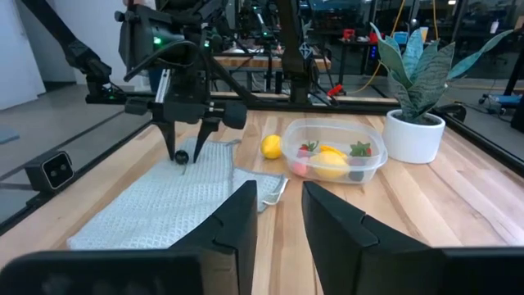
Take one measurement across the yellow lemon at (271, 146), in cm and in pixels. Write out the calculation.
Physical size: about 4.1 cm
Opposite edges: (271, 135), (271, 158)
Size in pixels = 158 - 135 = 23 px
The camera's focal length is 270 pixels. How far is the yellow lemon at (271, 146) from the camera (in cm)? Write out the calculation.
Distance = focal length * physical size / size in pixels = 270 * 4.1 / 23 = 48.1 cm
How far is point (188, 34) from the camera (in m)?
0.36
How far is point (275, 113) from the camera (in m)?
0.72
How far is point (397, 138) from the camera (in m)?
0.48
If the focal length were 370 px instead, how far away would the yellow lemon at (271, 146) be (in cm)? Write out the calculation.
Distance = focal length * physical size / size in pixels = 370 * 4.1 / 23 = 66.0 cm
